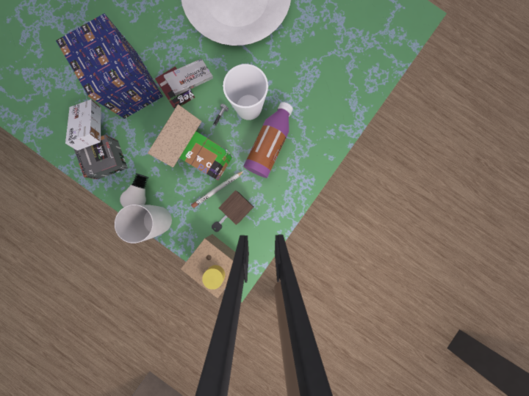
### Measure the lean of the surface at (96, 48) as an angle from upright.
90 degrees

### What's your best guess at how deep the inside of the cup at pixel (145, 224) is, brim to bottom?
8 centimeters

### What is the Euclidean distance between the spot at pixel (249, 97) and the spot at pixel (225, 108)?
6 centimeters

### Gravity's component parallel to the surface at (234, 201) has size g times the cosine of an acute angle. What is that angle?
90 degrees

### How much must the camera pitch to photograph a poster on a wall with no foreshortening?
88 degrees

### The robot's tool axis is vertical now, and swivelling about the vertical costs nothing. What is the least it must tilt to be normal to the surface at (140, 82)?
90 degrees

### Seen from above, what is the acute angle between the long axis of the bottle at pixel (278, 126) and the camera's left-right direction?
65 degrees

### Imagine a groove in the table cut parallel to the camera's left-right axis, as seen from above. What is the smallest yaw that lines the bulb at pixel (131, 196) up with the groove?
71 degrees

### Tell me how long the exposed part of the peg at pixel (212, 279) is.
2 centimeters

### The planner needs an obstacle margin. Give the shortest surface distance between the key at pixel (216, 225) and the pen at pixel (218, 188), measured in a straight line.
5 centimeters

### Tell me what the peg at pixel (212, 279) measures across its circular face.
4 centimeters

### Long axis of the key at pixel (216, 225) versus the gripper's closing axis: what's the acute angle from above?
46 degrees

